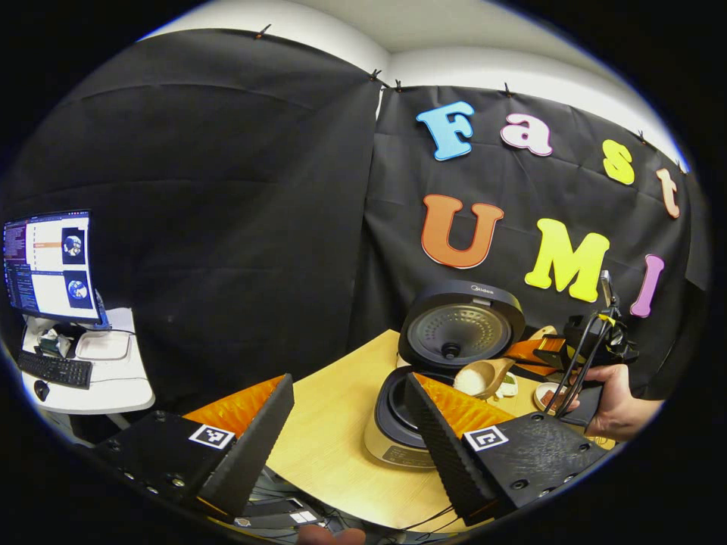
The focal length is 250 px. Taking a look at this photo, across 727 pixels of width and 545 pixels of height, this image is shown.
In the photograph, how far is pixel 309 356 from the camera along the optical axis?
1.021 meters

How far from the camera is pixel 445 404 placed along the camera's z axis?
101mm

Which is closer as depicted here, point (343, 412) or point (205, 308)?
point (343, 412)

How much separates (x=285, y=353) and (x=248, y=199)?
2.299 feet

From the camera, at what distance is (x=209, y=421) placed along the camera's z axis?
69 millimetres

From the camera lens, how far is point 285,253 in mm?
827

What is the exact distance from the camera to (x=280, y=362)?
0.919 metres

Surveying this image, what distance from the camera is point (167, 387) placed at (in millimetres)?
566

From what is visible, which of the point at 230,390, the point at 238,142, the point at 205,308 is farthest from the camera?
the point at 230,390

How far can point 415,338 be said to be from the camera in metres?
0.440

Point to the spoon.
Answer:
[486, 374]

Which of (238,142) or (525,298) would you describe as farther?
(525,298)

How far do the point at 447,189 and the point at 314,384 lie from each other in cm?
93.2

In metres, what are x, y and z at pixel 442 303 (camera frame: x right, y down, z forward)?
(0.124, 0.055, 0.360)

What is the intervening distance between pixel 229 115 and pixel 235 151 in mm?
149

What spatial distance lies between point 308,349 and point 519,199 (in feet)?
3.734

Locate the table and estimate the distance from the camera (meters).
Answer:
(330, 431), 0.392 meters

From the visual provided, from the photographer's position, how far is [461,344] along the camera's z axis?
0.424 metres

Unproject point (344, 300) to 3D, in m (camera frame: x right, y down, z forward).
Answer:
(-0.084, 0.147, 1.092)
